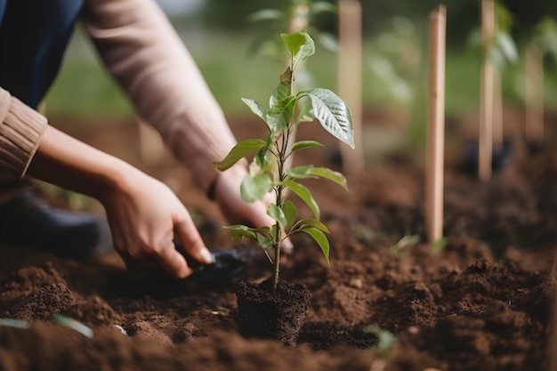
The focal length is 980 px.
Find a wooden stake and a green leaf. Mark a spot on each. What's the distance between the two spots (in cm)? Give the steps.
Wooden stake: pixel (436, 126), depth: about 182.1 cm
Green leaf: pixel (331, 114), depth: about 133.0 cm
Offset in the image plane: about 22.2 cm
Depth offset = 182.1 - 133.0 = 49.1 cm
Total distance = sqrt(offset in the image plane^2 + depth offset^2) = sqrt(22.2^2 + 49.1^2) = 53.9 cm
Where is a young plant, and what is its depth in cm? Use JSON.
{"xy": [283, 149], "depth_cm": 137.4}
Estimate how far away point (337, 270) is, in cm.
167.9
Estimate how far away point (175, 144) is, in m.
1.800
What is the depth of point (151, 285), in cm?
164.2
